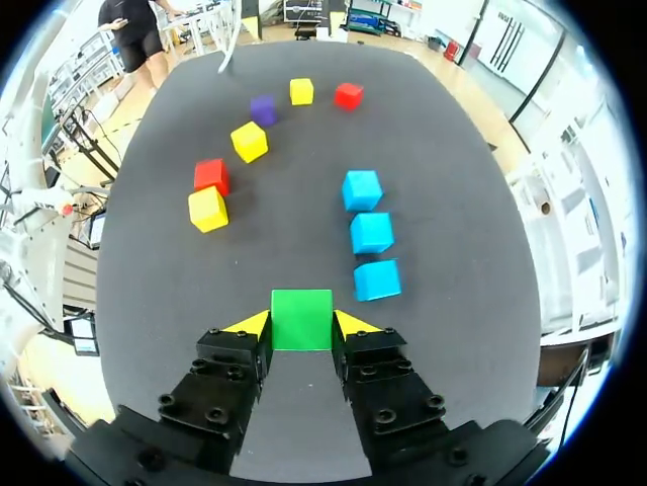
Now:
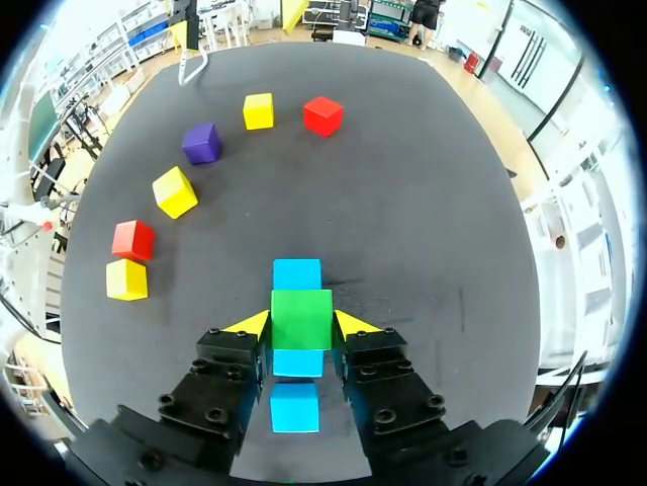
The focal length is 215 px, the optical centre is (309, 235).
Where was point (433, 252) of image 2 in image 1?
[436, 180]
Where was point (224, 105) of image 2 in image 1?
[263, 87]
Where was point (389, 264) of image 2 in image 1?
[411, 185]
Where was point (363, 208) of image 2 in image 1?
[387, 152]
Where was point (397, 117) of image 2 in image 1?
[397, 98]
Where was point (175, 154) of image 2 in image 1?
[231, 121]
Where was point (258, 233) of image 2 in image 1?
[321, 167]
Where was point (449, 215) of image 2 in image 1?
[442, 159]
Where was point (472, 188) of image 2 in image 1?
[456, 144]
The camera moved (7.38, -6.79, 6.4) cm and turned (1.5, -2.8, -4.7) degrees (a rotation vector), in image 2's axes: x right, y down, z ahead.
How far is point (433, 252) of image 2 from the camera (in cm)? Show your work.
In image 1: (436, 180)
Lens distortion: too large to triangulate
Depth by eye ≈ 17.1 cm
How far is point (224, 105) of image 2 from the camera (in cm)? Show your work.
In image 1: (263, 87)
Lens distortion: too large to triangulate
Depth by eye ≈ 23.3 cm
